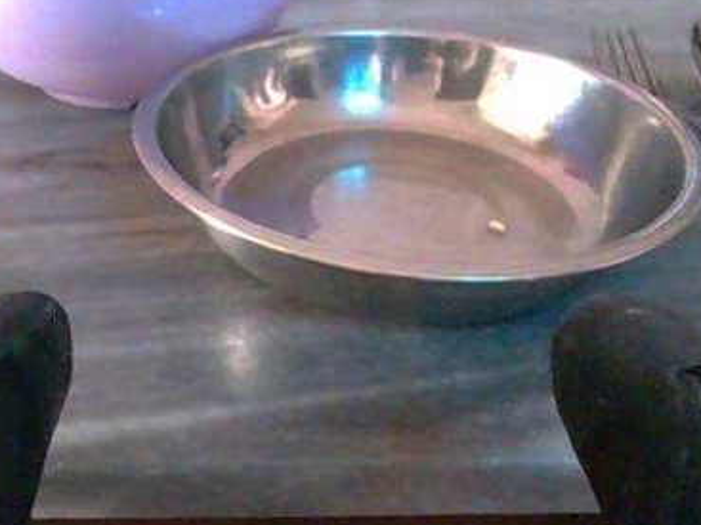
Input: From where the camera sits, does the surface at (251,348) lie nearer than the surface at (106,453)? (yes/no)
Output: No
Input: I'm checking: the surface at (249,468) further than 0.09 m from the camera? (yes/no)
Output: Yes
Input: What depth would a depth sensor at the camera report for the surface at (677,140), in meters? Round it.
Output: Close to 0.21 m.
